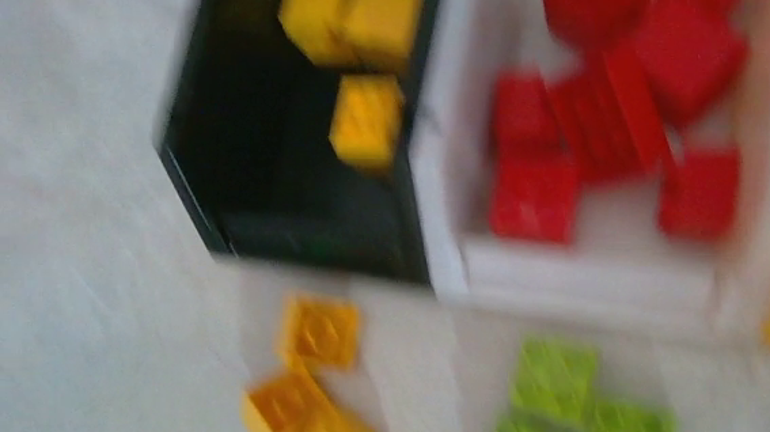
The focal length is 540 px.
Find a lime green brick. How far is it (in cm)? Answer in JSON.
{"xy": [557, 371], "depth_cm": 21.6}
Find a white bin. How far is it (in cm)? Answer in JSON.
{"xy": [622, 276], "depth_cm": 19.1}
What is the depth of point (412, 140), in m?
0.188
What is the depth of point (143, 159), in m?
0.337
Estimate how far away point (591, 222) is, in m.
0.238
